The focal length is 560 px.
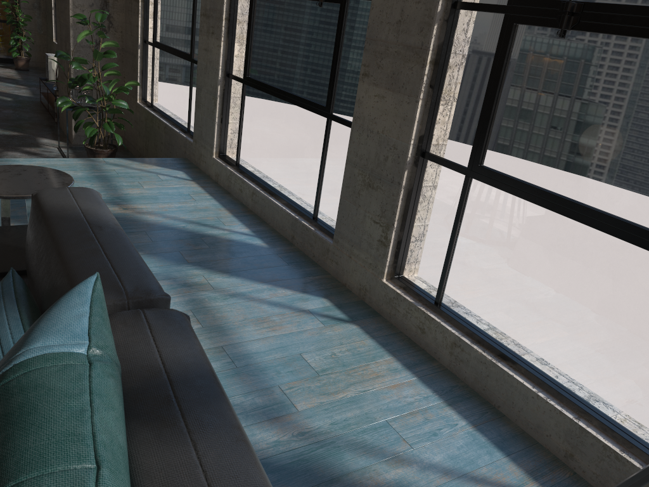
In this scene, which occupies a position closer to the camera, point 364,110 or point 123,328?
point 123,328

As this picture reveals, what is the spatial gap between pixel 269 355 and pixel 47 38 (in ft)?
37.6

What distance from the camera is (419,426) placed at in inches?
80.1

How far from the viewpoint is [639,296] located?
1765 millimetres

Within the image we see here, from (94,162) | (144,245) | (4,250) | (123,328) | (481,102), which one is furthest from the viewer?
(94,162)

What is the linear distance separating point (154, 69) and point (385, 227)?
4078mm

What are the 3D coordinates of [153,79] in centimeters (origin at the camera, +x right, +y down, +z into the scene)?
(-177, -170, 583)

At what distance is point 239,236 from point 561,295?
6.61ft

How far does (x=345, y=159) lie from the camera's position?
3054mm

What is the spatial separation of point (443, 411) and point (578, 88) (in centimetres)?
125

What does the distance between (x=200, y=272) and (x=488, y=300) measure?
1.46m

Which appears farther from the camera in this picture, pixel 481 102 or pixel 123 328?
pixel 481 102

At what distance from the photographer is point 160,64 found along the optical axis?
559cm

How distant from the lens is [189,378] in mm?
1002

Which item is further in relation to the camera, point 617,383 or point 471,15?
point 471,15

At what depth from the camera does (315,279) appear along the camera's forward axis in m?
3.04

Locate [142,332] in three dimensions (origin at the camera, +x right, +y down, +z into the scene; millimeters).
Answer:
(-361, 176, 1114)

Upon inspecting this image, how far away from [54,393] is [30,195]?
1.77 m

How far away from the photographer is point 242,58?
4021 millimetres

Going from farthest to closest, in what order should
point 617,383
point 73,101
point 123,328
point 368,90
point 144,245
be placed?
point 73,101, point 144,245, point 368,90, point 617,383, point 123,328

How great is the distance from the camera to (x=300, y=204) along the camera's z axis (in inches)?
138

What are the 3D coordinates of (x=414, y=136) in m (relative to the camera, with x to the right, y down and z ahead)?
(0.40, -0.48, 2.50)

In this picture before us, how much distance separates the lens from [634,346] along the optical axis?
179 cm
